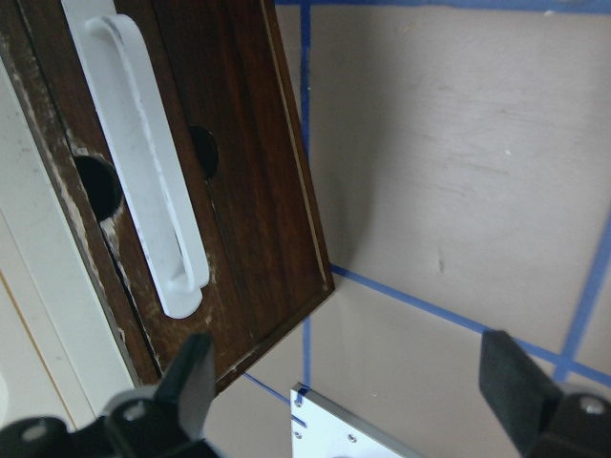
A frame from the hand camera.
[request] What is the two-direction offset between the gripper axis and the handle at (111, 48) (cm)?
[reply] 12.2 centimeters left and 11.5 centimeters up should do it.
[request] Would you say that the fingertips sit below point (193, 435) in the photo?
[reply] No.
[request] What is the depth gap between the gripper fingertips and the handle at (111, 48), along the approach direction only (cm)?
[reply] Still 10.2 centimeters.
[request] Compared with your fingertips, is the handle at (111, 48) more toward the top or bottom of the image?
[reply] The handle at (111, 48) is closer to the top edge than the fingertips.
